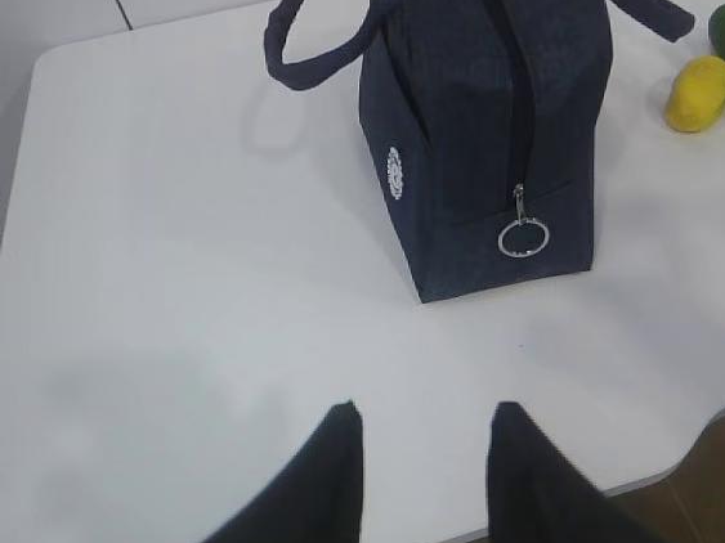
Q: Edge to edge, how wide is the lemon (mm)?
A: 40
Q: wondering how long the lemon is
Measure in mm.
A: 59
Q: What depth does the camera see the white logo at (mm)?
A: 403
